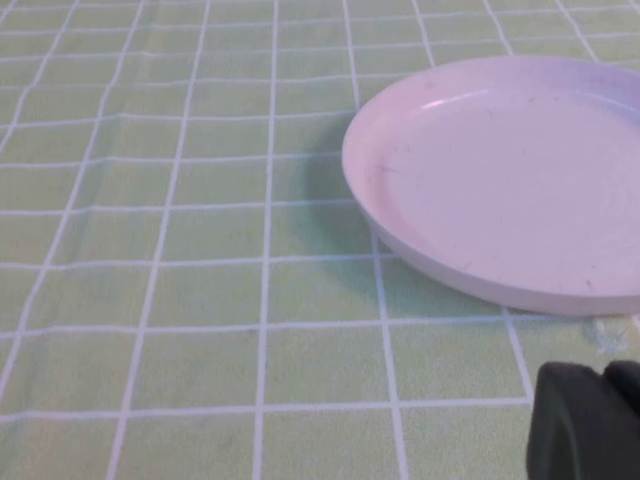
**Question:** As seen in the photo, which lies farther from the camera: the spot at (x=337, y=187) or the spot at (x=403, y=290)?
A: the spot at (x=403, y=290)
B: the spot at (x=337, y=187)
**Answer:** B: the spot at (x=337, y=187)

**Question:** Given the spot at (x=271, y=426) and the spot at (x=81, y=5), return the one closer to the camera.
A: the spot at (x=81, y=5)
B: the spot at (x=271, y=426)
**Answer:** B: the spot at (x=271, y=426)

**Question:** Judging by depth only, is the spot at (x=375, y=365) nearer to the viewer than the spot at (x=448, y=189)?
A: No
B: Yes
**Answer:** B: Yes

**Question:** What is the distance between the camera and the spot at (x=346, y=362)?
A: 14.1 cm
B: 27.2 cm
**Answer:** B: 27.2 cm

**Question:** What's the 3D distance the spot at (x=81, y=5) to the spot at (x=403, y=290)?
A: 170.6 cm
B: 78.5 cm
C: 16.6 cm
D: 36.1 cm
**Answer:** D: 36.1 cm

